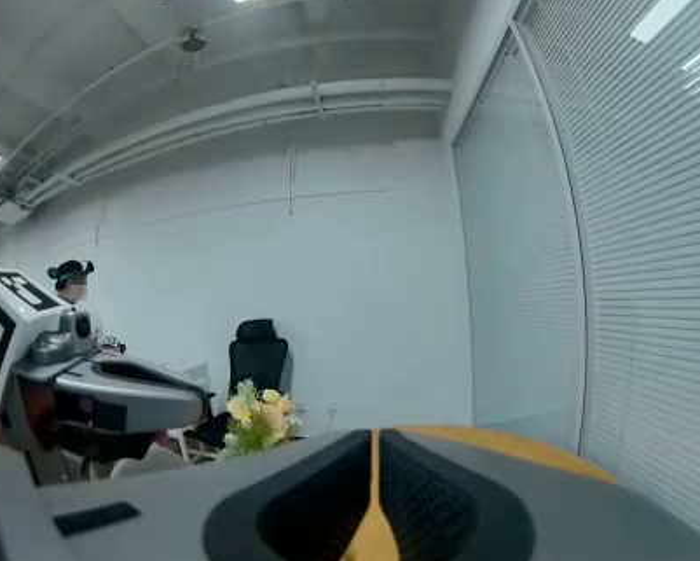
How far away does the surface at (398, 63) sit from the point where this was shot? Roughly is fine. Tell me briefly. Estimated at 2.1 m.
Tell me which of the surface at (140, 420) and the surface at (311, 387) sits nearer to the lens. Answer in a sentence. The surface at (140, 420) is nearer the lens.
Checking: how far is the surface at (486, 186) from my camera right now? Roughly is fine. Tell me briefly. Maybe 1.4 m.
Need depth of the surface at (213, 224) from the camera. Roughly is fine. Answer in a sentence. The surface at (213, 224) sits about 2.4 m away.
Quick one: depth of the surface at (564, 91)? Roughly is fine. Tell me briefly. Looks like 0.6 m.
